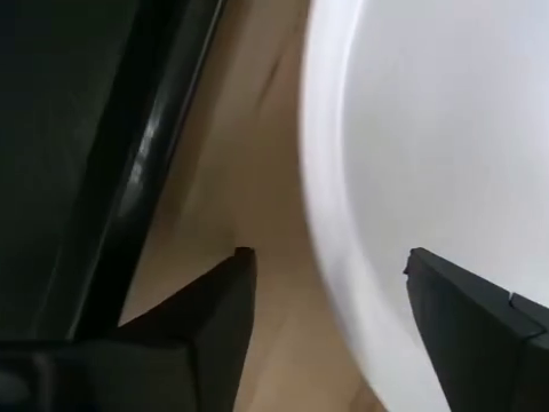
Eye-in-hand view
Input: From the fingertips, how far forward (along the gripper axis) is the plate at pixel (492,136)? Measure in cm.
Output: Estimated 3.4 centimetres.
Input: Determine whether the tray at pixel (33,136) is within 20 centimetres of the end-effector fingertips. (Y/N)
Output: Y.
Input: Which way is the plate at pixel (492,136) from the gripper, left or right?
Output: Looks like right.
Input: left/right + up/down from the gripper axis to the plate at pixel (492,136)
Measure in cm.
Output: Move 5.4 centimetres to the right and 3.3 centimetres up.
